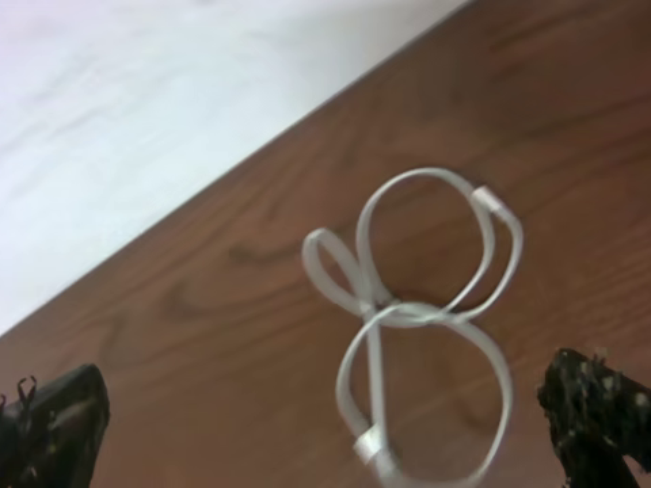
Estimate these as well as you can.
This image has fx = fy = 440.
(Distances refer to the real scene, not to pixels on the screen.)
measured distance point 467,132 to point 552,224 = 8.2 centimeters.
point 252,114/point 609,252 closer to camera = Point 609,252.
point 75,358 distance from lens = 41.6 centimeters.
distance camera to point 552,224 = 26.3 centimeters.
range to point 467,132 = 29.6 centimeters.
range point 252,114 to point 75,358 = 29.2 centimeters.
